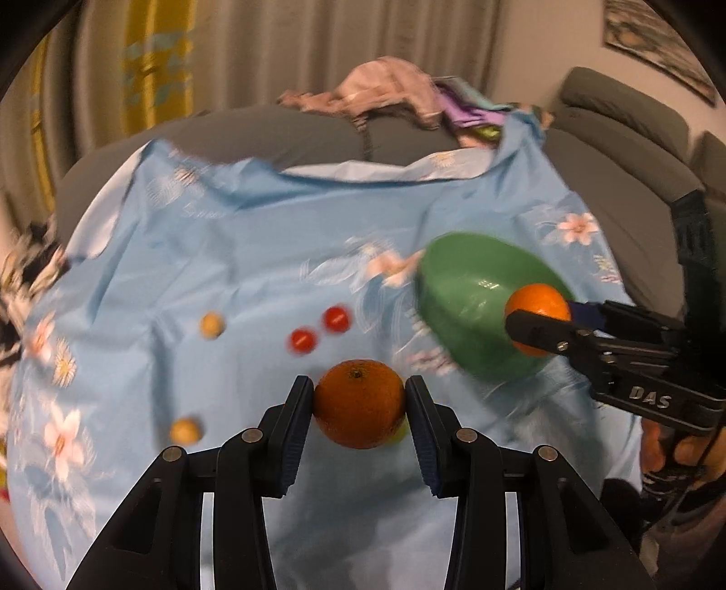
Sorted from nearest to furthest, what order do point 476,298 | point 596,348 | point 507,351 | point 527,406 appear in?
1. point 596,348
2. point 507,351
3. point 527,406
4. point 476,298

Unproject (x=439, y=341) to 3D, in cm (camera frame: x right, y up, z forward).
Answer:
(7.7, -3.1, 27.2)

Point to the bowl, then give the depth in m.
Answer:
(463, 295), 0.362 m

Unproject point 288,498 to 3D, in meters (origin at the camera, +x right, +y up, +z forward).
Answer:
(-0.058, -0.149, 0.181)

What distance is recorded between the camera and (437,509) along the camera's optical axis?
0.566 ft

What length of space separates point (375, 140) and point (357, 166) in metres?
0.094

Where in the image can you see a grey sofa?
[626, 136]

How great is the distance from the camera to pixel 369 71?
50.1 cm

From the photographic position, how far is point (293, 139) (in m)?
0.496

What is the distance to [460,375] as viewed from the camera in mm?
242

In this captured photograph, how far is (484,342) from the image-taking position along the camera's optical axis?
8.70 inches

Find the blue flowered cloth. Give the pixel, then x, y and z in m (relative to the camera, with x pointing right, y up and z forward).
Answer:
(254, 254), at (-0.156, 0.082, 0.382)

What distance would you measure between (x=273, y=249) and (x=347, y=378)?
0.334 m

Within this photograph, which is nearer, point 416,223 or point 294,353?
point 294,353

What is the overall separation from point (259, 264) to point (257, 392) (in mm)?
183

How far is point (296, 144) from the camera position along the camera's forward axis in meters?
0.501

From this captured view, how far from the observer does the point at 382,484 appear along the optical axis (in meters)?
0.197

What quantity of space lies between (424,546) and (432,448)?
0.161 meters

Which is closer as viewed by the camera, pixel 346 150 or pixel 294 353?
pixel 294 353

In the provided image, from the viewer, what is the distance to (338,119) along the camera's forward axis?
0.527 metres
